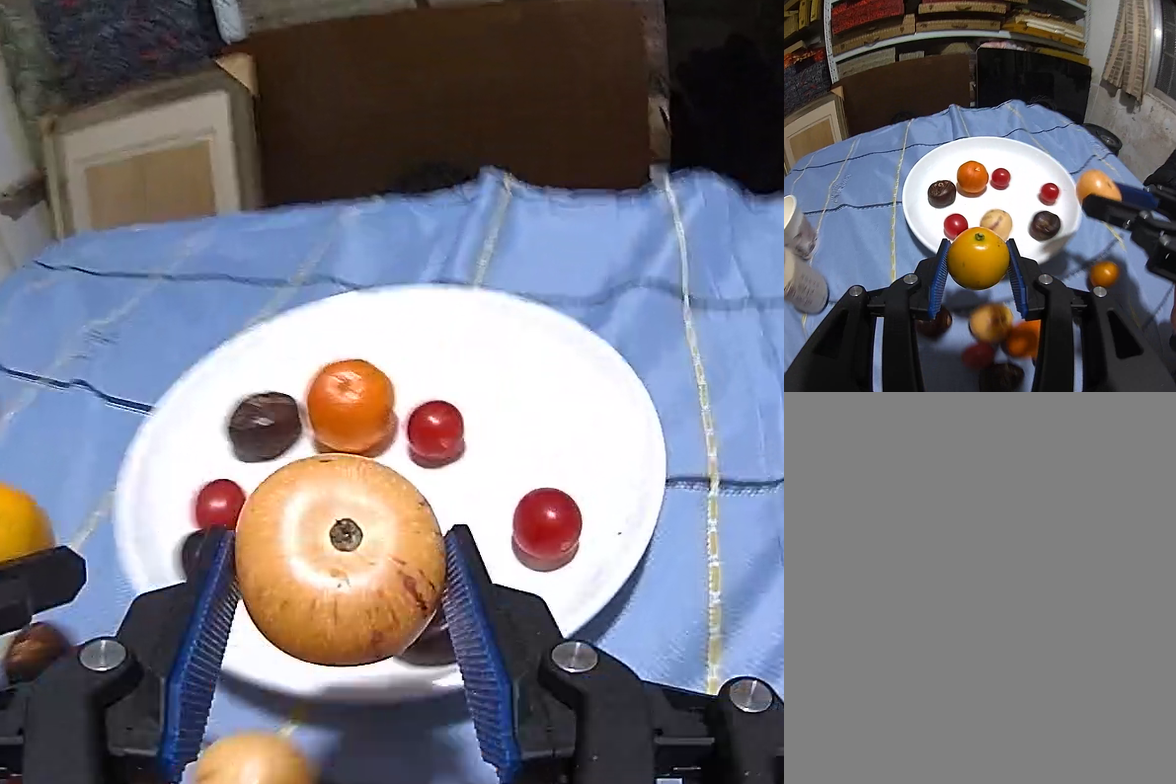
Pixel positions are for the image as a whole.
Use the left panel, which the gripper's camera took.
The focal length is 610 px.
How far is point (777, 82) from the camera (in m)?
0.778
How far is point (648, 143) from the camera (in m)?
1.023
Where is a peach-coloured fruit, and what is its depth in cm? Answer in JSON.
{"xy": [338, 559], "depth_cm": 10.5}
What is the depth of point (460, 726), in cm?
19.9
